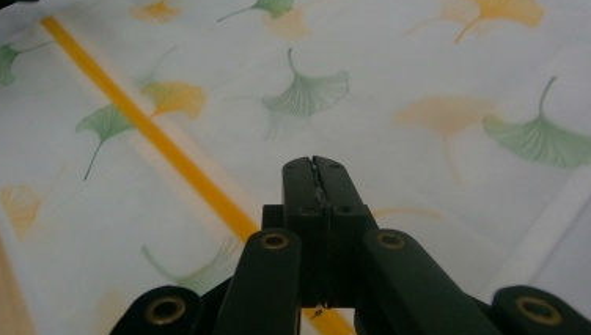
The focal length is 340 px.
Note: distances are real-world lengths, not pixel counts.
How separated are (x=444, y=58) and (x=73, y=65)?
0.272m

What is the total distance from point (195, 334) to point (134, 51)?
26.4cm

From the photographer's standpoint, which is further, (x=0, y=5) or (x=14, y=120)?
(x=0, y=5)

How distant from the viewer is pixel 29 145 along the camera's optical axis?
0.721 feet

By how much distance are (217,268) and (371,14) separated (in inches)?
8.09

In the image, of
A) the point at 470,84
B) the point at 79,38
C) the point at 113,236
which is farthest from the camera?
the point at 79,38

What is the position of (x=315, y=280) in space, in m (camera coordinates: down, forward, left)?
(0.025, 0.075, -0.004)

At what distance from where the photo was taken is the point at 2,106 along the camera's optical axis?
0.243 metres

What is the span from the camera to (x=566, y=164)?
0.167 meters

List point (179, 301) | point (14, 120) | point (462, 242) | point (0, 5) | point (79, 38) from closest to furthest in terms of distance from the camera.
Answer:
point (179, 301)
point (462, 242)
point (14, 120)
point (79, 38)
point (0, 5)

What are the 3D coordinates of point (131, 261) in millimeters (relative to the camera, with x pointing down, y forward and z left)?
(47, 168, 83)

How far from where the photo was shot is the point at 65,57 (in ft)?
0.871

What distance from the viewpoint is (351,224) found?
0.073m

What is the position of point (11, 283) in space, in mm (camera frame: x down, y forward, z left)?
(67, 188, 163)

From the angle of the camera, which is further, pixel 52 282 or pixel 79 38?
pixel 79 38

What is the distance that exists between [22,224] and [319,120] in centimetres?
18.1

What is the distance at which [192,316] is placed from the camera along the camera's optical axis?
51mm

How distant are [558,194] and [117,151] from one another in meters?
0.236

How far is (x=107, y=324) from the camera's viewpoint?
0.506ft

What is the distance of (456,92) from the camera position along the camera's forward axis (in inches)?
7.90

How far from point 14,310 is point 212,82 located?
0.571 ft

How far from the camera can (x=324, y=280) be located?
0.244 feet

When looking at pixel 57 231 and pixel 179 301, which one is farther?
pixel 57 231
